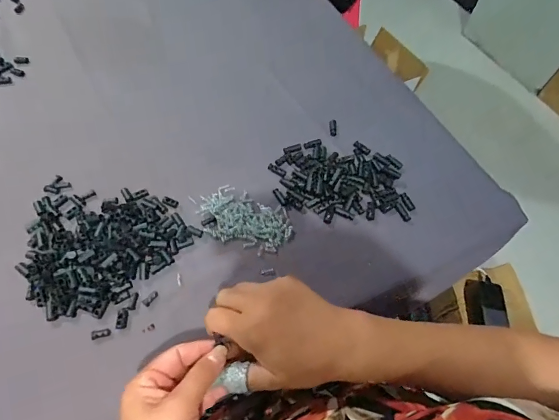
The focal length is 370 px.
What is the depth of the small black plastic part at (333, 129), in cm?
54.0
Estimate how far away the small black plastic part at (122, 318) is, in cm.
37.1
